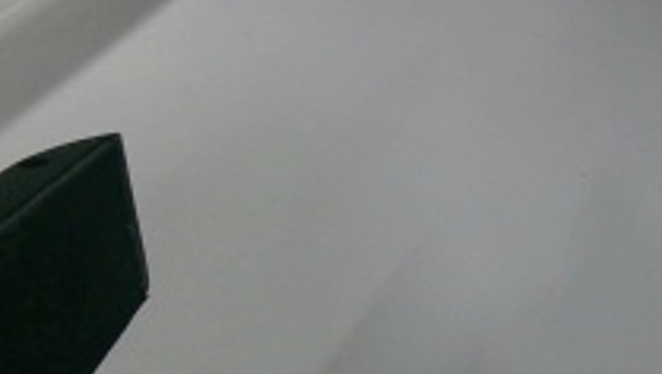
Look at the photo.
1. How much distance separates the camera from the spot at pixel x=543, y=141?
About 16.8 centimetres.
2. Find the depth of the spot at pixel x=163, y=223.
About 16.8 centimetres.
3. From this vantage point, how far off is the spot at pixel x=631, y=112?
About 16.9 centimetres.
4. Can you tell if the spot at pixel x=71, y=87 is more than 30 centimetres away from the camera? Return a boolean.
False
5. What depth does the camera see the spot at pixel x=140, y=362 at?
About 15.0 centimetres.
